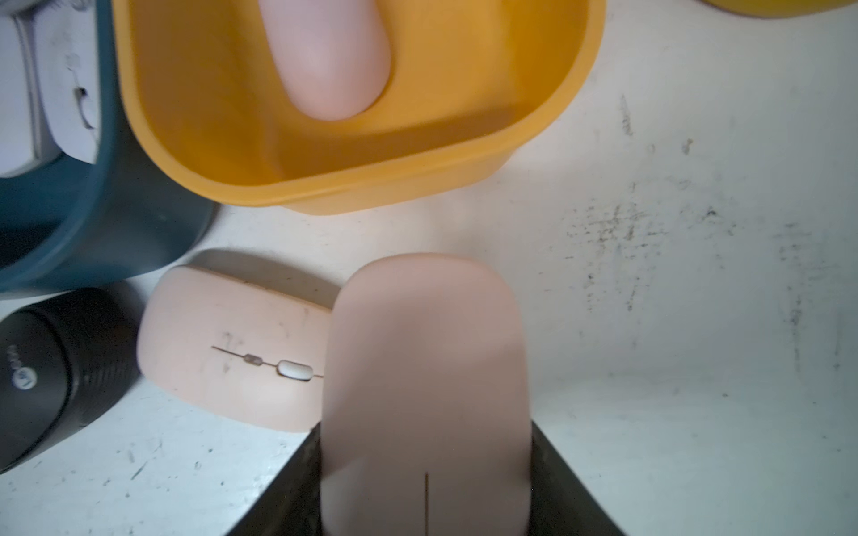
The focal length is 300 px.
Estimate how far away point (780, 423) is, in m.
0.141
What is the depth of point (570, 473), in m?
0.065
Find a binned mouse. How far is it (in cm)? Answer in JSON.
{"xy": [324, 56], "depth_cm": 13.8}
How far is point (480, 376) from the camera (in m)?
0.078
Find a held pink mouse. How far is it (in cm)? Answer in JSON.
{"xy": [425, 343], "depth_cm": 7.9}
